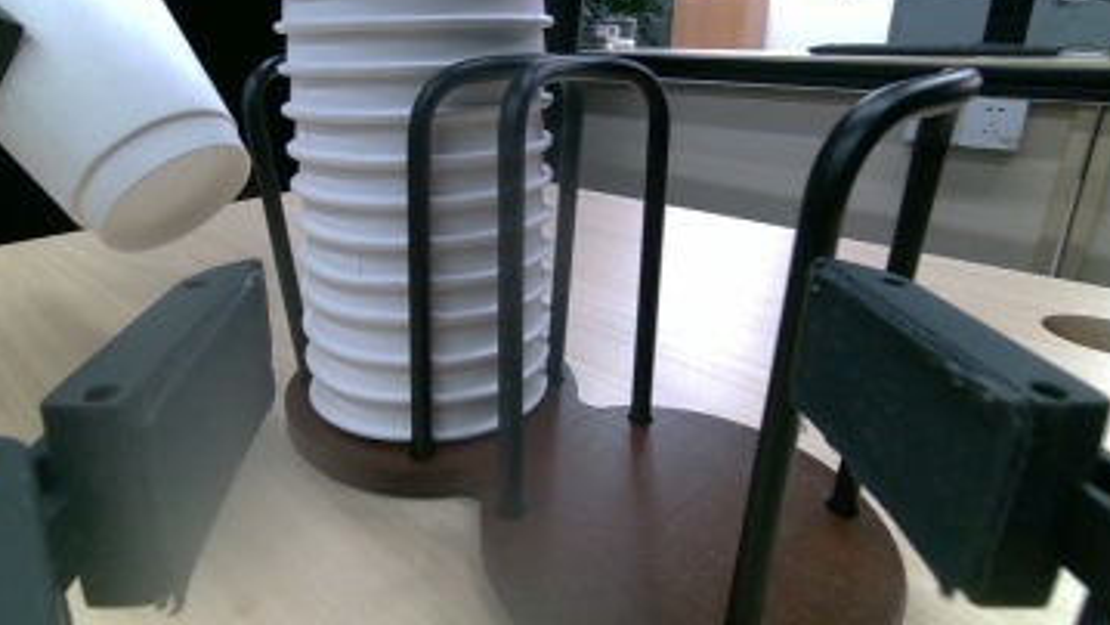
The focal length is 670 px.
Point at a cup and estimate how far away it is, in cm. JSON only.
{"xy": [106, 112], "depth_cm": 21.5}
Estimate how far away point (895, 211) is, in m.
1.326
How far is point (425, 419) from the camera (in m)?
0.203
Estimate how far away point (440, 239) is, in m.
0.193
